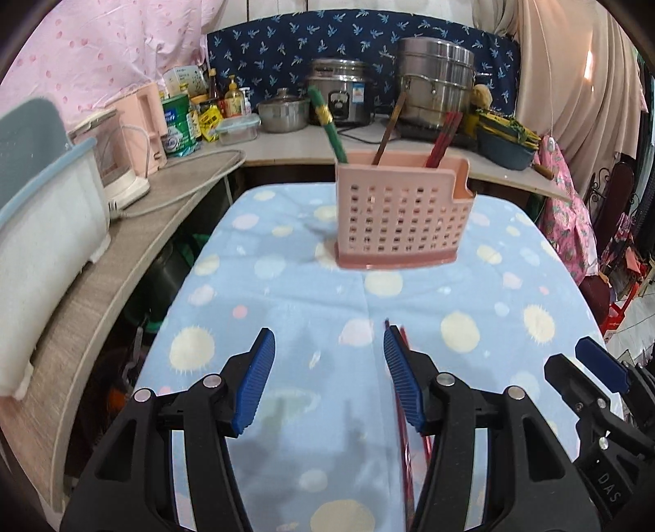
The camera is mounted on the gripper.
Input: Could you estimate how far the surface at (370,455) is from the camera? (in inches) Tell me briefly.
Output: The camera sees the surface at (370,455) at a depth of 6.9 inches.
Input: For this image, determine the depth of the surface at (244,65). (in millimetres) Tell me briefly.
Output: The camera is separated from the surface at (244,65) by 842 millimetres.
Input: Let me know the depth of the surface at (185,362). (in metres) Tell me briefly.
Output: In this image, the depth of the surface at (185,362) is roughly 0.240 metres.
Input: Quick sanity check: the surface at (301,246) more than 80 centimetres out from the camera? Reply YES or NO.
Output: NO
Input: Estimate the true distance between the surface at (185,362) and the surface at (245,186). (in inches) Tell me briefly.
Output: The real-world distance between the surface at (185,362) and the surface at (245,186) is approximately 24.0 inches.
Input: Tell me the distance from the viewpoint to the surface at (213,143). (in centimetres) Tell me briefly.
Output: The range from the camera to the surface at (213,143) is 73.8 centimetres.
